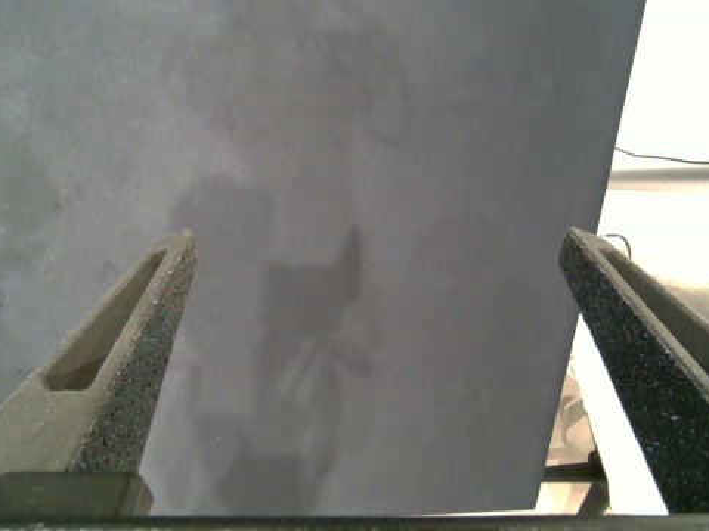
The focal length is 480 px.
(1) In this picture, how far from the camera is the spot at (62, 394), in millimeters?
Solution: I'd say 72 millimeters.
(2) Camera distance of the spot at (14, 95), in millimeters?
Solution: Its depth is about 269 millimeters.
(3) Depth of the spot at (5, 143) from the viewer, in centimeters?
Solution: Roughly 27.2 centimeters from the viewpoint.
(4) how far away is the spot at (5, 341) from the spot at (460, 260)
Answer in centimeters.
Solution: Just about 31.5 centimeters.
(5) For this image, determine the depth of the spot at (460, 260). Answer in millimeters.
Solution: Its depth is about 371 millimeters.
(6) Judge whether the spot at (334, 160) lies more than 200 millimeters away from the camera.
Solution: yes
